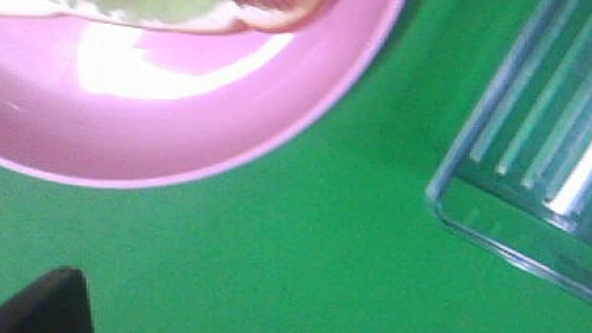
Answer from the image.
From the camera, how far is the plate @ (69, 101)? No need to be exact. 29 cm
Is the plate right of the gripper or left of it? left
